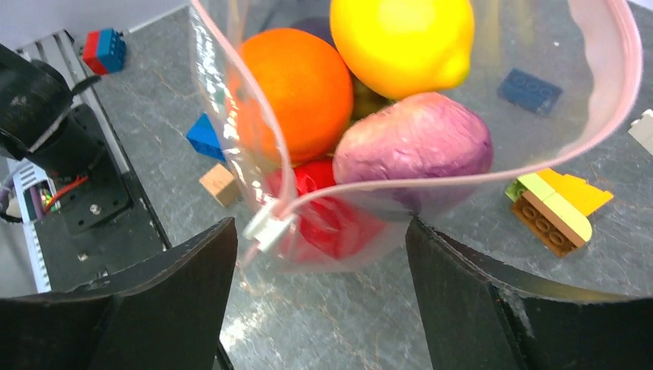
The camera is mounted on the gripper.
Horizontally, the white zipper slider is offset from the gripper to the left.
Distance from the fingertips to the yellow lemon: 9.0 cm.
